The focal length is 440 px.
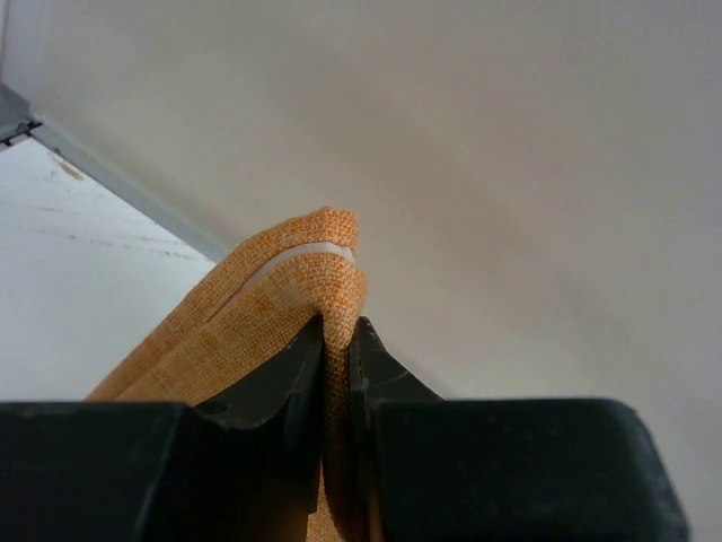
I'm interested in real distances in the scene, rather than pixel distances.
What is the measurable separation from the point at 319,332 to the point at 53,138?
0.558m

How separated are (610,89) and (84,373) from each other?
0.519 meters

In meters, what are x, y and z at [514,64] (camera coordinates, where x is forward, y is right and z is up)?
(0.357, 0.123, 0.173)

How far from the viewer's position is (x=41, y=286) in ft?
1.389

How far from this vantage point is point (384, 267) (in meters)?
0.528

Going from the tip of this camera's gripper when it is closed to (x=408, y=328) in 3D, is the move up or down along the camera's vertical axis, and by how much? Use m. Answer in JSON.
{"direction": "down", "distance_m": 0.050}

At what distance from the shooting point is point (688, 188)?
0.380m

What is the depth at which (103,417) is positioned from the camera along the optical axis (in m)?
0.033

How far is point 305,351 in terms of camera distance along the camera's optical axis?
10.8 centimetres

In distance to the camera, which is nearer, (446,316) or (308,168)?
(308,168)

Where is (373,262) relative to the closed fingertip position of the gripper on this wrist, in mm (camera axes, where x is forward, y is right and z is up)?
(378, 18, 34)

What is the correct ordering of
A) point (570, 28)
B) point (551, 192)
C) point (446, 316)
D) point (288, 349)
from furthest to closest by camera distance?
point (446, 316)
point (551, 192)
point (570, 28)
point (288, 349)

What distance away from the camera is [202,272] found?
1.770 feet

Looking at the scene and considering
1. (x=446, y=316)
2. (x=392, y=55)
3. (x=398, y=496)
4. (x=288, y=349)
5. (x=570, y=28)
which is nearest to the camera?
(x=398, y=496)

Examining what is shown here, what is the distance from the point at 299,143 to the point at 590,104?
270mm

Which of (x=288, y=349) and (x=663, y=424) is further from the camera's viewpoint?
(x=663, y=424)

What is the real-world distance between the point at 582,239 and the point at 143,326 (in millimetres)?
459

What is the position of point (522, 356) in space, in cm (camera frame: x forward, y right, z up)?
(56.1, 20.3, -10.1)

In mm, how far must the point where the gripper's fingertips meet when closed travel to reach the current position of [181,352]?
64

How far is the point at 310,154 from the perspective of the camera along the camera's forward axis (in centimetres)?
45.9

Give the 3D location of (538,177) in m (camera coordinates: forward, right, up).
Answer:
(0.410, 0.163, 0.093)

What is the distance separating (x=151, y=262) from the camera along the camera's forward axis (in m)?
0.507

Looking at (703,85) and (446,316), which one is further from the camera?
(446,316)

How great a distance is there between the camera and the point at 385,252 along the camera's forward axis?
0.514 metres

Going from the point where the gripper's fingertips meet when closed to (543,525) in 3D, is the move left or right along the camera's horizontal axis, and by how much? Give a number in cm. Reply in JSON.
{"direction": "right", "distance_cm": 1.8}

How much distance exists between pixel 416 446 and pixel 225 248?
1.880 feet

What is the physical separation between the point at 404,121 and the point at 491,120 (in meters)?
0.078
